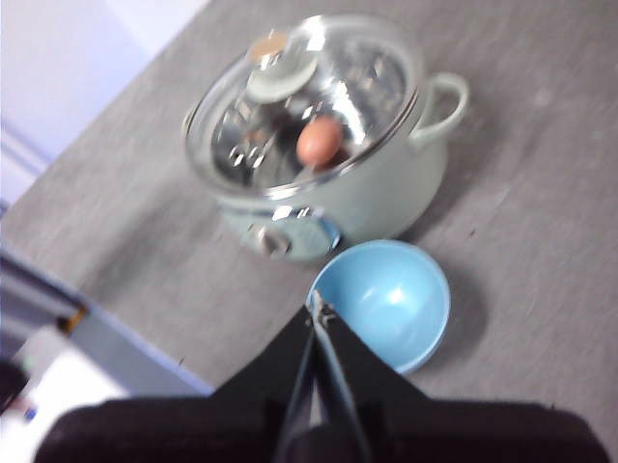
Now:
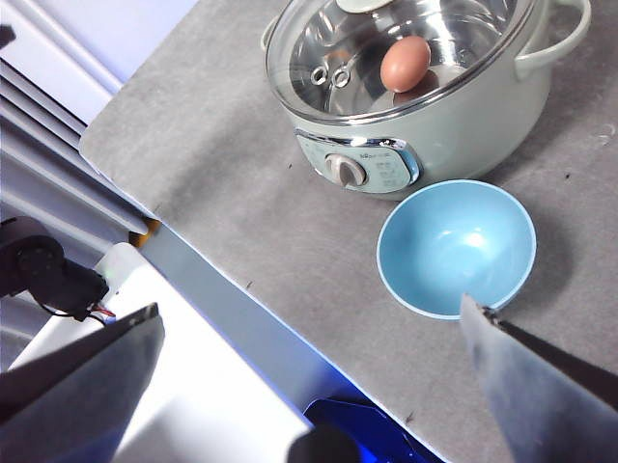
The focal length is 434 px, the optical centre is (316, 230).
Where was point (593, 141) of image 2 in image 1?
[491, 200]
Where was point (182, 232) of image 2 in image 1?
[110, 311]
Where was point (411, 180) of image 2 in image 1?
[333, 244]
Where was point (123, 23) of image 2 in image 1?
[49, 106]
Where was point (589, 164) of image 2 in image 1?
[488, 221]
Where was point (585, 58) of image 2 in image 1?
[476, 129]
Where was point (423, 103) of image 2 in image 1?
[336, 174]
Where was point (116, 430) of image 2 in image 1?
on the gripper
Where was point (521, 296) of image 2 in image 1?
[444, 348]
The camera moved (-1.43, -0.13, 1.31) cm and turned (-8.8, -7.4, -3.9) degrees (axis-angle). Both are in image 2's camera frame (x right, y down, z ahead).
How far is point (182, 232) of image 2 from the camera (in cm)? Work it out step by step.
In image 1: (110, 311)
Lens distortion: small
Without the rotation = (110, 311) rotated by (8.8, 7.4, 3.9) degrees = (175, 230)
Disparity in x = 175 - 182 = -7 px, too small to triangulate
Estimated depth ~ 56.4 cm
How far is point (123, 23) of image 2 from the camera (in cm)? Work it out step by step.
In image 1: (49, 106)
Lens distortion: small
Without the rotation = (49, 106) rotated by (8.8, 7.4, 3.9) degrees = (119, 25)
Disparity in x = 119 - 123 = -4 px, too small to triangulate
Estimated depth ~ 132.0 cm
